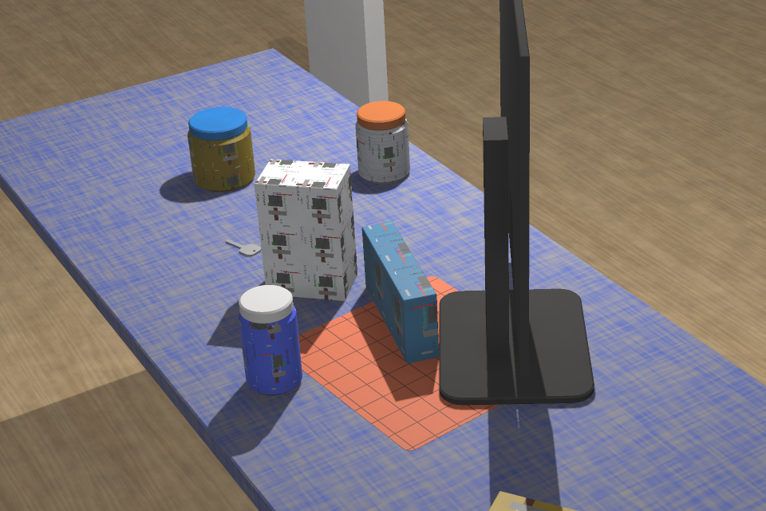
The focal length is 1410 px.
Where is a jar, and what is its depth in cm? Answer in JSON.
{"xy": [382, 142], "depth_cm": 195.0}
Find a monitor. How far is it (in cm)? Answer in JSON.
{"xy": [554, 313], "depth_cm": 166.9}
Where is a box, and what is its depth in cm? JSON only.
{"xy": [400, 292], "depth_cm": 158.2}
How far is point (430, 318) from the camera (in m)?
1.59
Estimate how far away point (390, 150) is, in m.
1.96
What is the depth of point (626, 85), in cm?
427.8
